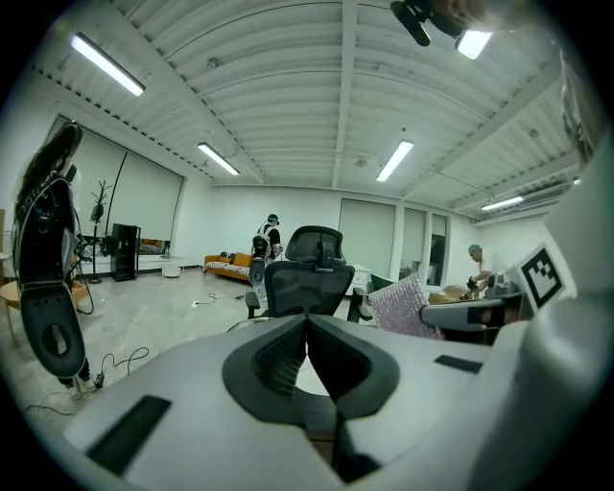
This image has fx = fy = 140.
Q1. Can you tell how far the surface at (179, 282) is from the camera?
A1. 2.44 m or so.

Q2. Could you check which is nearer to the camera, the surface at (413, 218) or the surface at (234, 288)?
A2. It looks like the surface at (234, 288) is nearer.

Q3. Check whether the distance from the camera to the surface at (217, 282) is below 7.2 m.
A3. Yes

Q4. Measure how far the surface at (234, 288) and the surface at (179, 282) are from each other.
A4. approx 1.21 m

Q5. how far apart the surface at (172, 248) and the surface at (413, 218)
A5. Looks like 6.73 m.

